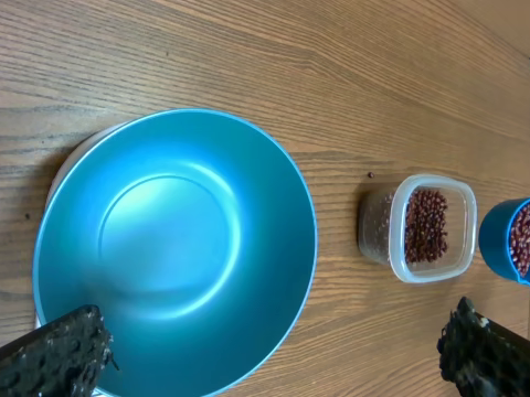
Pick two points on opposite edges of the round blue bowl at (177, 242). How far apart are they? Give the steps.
Actual span ≈ 16.4 cm
Opposite edges: (35, 252), (316, 252)
Span in the image = 316 - 35 = 281 px
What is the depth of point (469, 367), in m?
0.088
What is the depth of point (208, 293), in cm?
27.5
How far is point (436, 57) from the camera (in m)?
0.521
